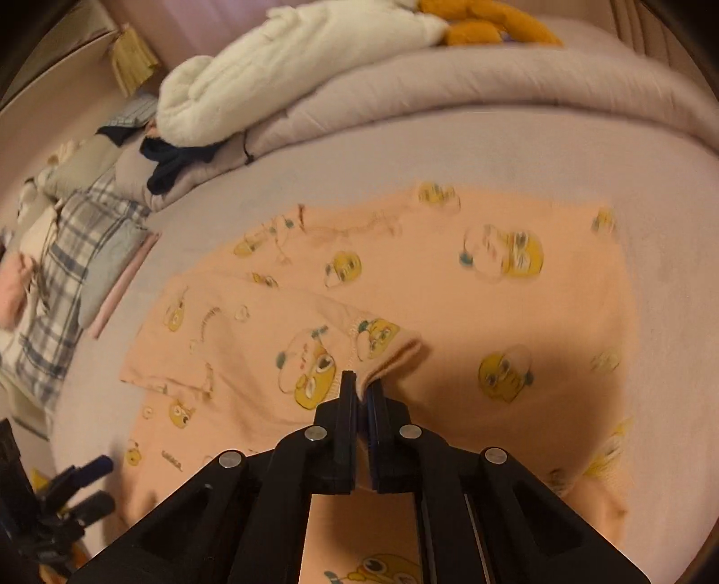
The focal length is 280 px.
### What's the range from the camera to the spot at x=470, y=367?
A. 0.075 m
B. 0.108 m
B. 0.108 m

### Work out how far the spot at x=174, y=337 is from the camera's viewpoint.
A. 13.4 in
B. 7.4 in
B. 7.4 in

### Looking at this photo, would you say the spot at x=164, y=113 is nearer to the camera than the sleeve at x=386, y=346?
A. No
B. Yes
A. No

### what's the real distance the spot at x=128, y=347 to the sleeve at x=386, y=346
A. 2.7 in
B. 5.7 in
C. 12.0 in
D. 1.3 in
C. 12.0 in

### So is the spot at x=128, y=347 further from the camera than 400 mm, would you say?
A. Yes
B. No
B. No

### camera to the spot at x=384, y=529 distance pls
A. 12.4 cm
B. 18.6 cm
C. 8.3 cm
C. 8.3 cm

